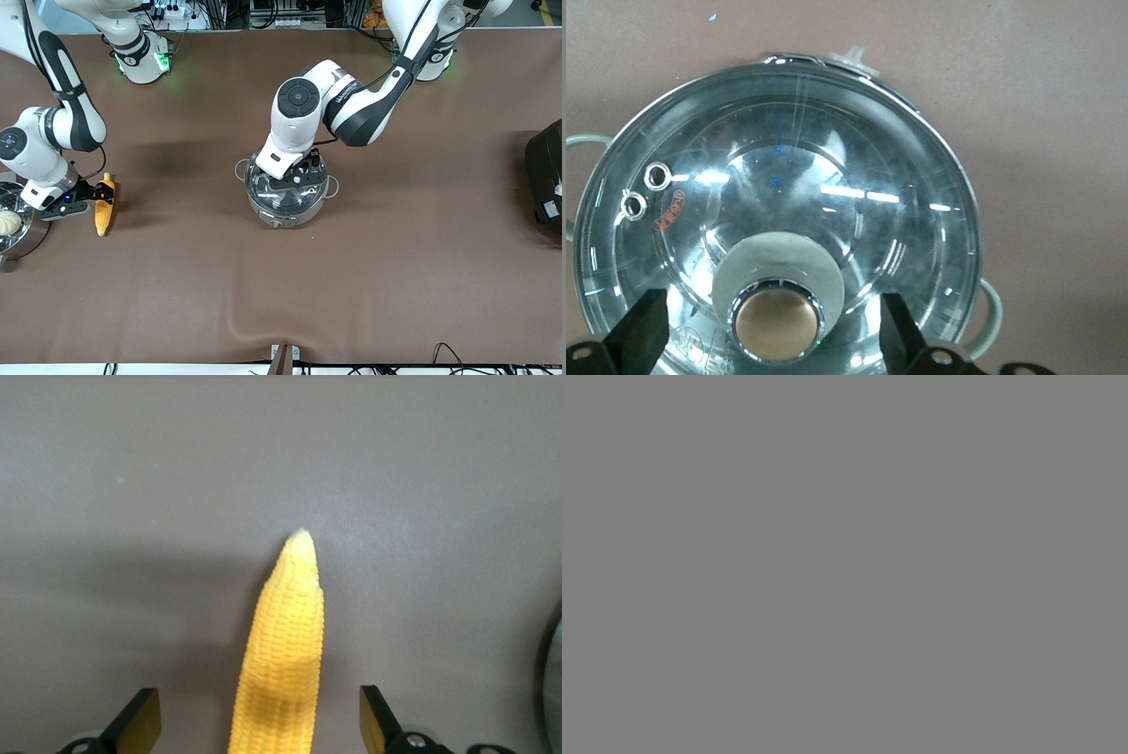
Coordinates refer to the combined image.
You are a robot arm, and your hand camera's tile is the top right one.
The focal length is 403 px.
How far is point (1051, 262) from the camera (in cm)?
39.5
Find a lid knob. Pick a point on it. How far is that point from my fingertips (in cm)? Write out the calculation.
Where the fingertips would meet: pixel (774, 317), depth ≈ 16.4 cm
Lid knob: pixel (772, 319), depth ≈ 17.9 cm
Ahead = object depth − fingertip depth = 17.9 − 16.4 = 1.5 cm
Right of the fingertips ≈ -0.2 cm
Down from the fingertips ≈ 0.6 cm
Distance = √(ahead² + right² + down²) = √(1.5² + (-0.2)² + 0.6²) = 1.6 cm
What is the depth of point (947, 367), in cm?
10.3
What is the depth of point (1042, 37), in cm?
35.3
